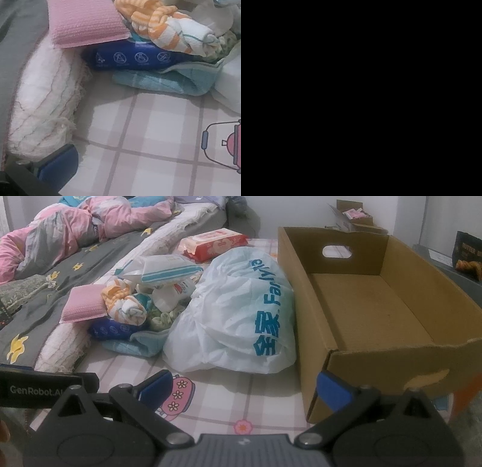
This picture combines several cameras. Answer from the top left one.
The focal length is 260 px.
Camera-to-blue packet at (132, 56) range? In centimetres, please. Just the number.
29.4
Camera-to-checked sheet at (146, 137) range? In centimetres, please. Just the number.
27.7
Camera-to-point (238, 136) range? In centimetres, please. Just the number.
26.3
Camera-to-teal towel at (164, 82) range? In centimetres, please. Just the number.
30.0
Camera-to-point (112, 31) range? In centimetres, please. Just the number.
27.7
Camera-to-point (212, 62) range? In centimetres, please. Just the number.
29.0
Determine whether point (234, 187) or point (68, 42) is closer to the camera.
point (234, 187)
